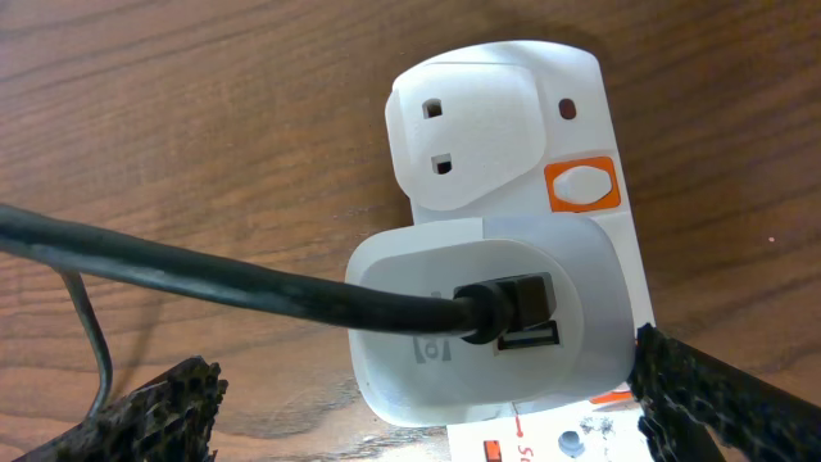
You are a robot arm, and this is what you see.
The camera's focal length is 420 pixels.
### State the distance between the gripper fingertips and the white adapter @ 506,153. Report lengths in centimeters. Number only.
7.3

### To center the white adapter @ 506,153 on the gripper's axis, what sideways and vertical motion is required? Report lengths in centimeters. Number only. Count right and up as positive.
3.0, 3.9

